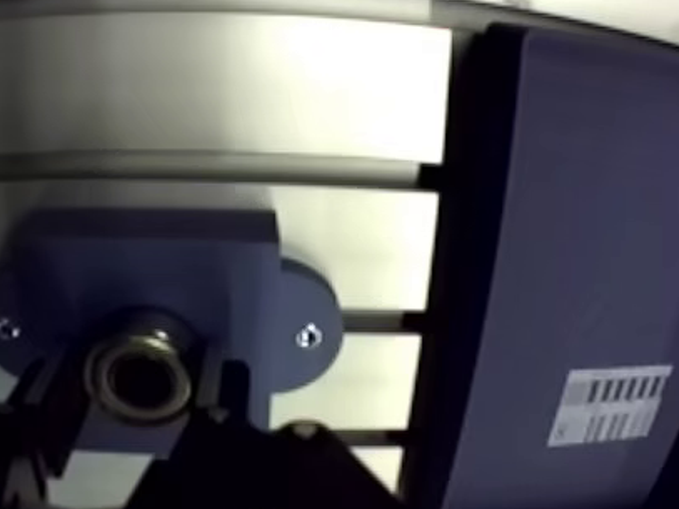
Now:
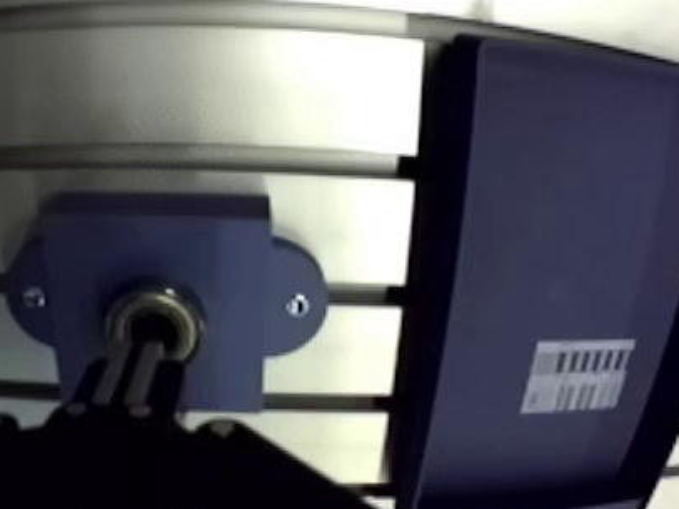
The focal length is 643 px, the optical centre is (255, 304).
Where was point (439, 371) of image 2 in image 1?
[466, 411]
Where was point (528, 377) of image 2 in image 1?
[557, 408]
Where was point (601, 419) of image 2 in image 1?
[631, 449]
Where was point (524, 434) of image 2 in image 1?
[550, 467]
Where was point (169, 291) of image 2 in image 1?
[159, 333]
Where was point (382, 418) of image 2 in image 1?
[396, 452]
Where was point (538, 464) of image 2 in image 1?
[563, 497]
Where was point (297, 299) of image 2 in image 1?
[308, 330]
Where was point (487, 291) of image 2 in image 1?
[518, 316]
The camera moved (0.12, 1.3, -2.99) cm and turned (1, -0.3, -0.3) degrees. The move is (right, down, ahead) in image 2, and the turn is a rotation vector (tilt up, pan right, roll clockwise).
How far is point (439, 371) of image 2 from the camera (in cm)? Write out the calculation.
Same point in image 1: (466, 411)
Lens distortion: too large to triangulate
Depth: about 21.6 cm
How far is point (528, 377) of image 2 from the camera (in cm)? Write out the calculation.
Same point in image 1: (557, 408)
Lens distortion: too large to triangulate
Depth: about 24.8 cm
